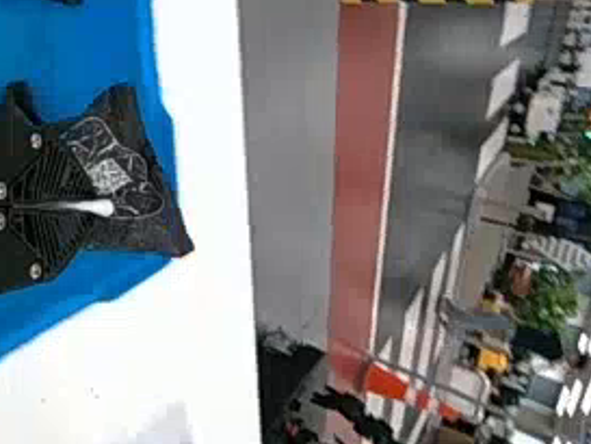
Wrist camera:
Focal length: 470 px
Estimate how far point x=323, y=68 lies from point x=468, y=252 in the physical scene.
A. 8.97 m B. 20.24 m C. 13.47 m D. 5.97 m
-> D.
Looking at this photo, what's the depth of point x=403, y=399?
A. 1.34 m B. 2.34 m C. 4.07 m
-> C.
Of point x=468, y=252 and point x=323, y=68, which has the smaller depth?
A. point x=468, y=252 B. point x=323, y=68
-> B.
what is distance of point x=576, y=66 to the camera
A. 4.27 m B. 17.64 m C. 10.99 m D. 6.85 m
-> C.
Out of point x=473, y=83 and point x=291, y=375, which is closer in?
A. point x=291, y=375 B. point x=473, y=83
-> A.
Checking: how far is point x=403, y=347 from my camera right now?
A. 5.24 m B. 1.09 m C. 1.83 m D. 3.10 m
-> A.
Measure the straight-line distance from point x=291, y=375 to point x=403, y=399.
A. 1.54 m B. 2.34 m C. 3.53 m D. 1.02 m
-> B.
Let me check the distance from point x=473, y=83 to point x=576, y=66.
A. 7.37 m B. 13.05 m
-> A.
